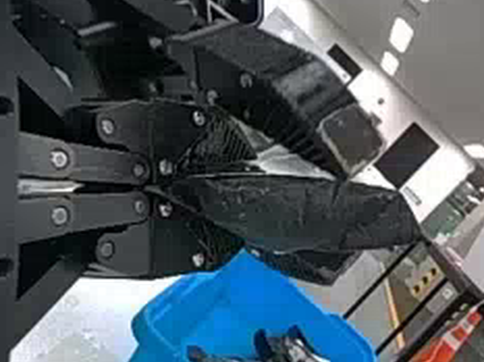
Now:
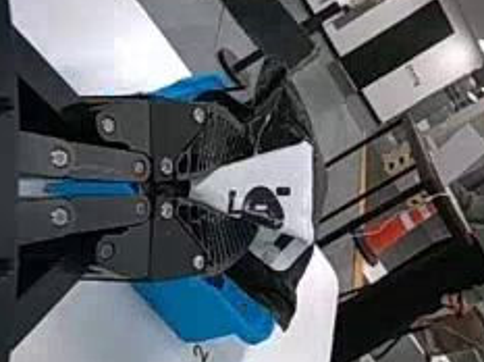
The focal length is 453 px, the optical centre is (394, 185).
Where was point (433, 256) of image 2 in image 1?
out of view
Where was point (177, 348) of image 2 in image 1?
out of view
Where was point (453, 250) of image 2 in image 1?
out of view
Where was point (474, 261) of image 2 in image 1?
out of view
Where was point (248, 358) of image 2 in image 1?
out of view
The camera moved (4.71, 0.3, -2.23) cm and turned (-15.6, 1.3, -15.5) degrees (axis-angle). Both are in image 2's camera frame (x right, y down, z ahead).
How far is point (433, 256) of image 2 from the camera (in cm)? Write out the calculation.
In image 1: out of view, so can't triangulate
Estimated depth ≈ 204.4 cm
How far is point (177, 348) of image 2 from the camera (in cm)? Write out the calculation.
In image 1: out of view, so can't triangulate
Estimated depth ≈ 40.0 cm
